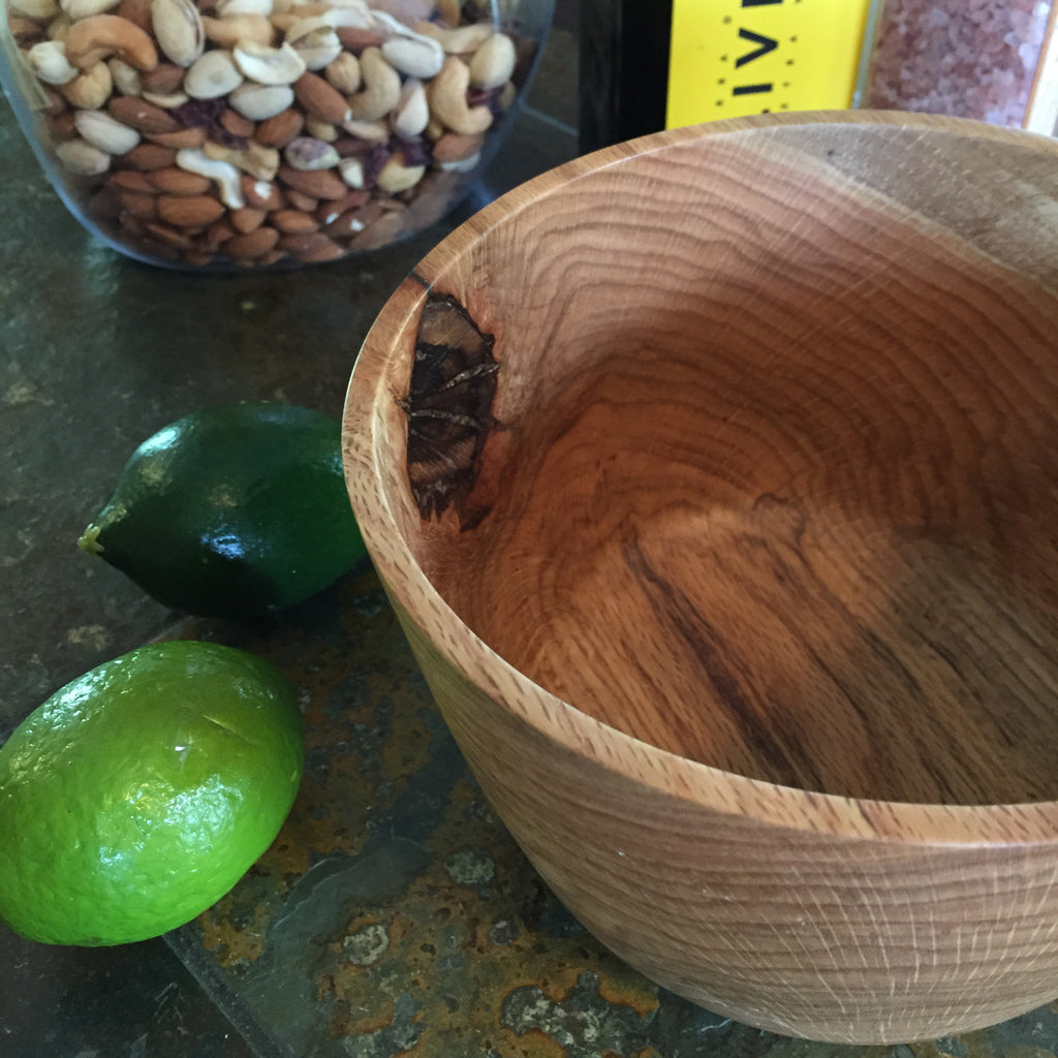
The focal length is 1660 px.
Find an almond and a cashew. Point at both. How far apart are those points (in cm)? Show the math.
Almond: pixel (142, 115), depth ≈ 45.6 cm
Cashew: pixel (109, 42), depth ≈ 44.5 cm
Difference across the image ≈ 1.8 cm
Depth difference = 45.6 - 44.5 = 1.1 cm
Straight-line distance = √(difference across the image² + depth difference²) = √(1.8² + 1.1²) = 2.1 cm
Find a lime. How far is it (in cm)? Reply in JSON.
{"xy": [232, 510], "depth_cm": 39.5}
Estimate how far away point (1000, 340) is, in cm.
41.0
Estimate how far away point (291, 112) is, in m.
0.46
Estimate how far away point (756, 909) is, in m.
0.29
